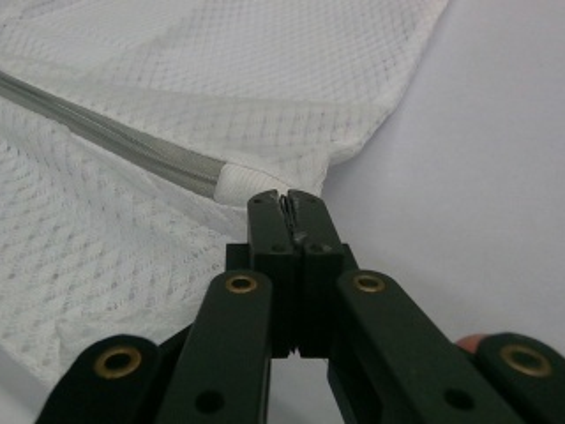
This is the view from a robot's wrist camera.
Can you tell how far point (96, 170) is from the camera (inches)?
6.6 in
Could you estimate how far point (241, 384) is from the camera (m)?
0.050 m
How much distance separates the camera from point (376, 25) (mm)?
256 mm
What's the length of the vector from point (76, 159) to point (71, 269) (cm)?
5.3 cm
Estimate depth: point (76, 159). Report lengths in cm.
17.0 cm
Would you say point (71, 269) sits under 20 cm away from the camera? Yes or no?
yes
